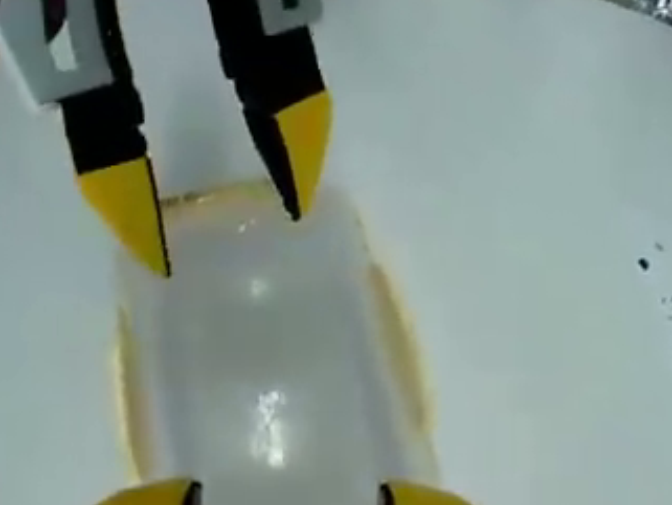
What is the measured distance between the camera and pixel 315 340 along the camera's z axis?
0.776 ft

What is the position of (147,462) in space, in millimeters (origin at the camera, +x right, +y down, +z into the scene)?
(-94, 108, 192)

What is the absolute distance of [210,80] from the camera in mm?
341

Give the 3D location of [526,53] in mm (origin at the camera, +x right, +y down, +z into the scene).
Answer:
(216, -219, 419)

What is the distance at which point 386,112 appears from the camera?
336 millimetres

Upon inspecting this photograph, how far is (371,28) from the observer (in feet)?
1.327

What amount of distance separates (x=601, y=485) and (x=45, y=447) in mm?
326

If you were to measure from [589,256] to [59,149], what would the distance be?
41.3 cm

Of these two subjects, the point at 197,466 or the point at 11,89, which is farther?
the point at 11,89

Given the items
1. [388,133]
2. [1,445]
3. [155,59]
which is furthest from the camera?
[155,59]

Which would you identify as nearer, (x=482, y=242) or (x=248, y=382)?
(x=248, y=382)

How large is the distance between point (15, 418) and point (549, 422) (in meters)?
0.311

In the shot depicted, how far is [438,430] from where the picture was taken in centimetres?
21.7

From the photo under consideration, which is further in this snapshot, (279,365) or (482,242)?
(482,242)

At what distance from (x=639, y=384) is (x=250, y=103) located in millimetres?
292

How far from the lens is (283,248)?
0.865 ft

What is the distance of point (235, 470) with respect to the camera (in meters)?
0.196

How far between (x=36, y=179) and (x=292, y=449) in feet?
0.884

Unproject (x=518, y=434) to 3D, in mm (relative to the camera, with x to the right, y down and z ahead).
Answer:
(105, 100, 218)

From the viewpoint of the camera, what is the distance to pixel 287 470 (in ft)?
0.653

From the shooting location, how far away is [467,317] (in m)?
0.252

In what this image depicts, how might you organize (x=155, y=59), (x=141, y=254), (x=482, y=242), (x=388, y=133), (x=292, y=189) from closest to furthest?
(x=141, y=254)
(x=292, y=189)
(x=482, y=242)
(x=388, y=133)
(x=155, y=59)

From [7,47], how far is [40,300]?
0.655ft
